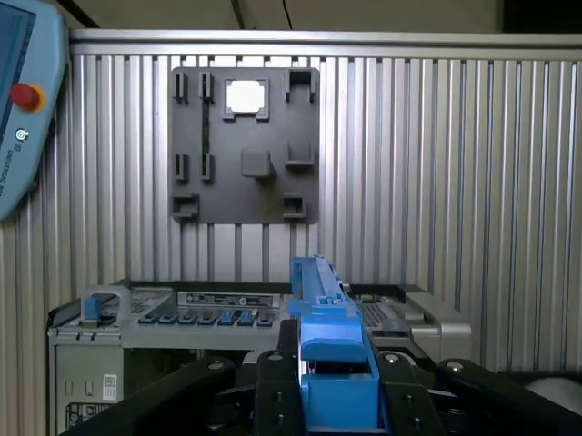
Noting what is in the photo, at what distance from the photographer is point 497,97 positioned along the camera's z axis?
0.51 m

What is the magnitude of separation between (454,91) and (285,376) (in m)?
0.53

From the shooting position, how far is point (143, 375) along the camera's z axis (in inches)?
15.77

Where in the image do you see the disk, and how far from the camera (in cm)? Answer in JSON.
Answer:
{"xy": [323, 354], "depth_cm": 11.0}

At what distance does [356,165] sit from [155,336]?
1.108ft

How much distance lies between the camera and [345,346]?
110 millimetres

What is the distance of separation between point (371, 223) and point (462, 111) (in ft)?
0.69

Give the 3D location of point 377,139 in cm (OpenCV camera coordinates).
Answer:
(12.4, -11.9, 51.3)

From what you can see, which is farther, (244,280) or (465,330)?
(244,280)

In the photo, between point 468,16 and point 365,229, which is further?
point 468,16

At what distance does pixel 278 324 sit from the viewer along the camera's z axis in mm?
373

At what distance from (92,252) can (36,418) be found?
0.858ft

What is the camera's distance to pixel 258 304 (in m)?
0.49

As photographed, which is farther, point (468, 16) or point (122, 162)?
point (468, 16)

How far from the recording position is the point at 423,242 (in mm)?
512

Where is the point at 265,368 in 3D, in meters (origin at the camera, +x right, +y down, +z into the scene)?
(-0.007, 0.042, 0.104)

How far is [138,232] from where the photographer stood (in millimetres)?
510

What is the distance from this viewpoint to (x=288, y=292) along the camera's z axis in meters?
0.50
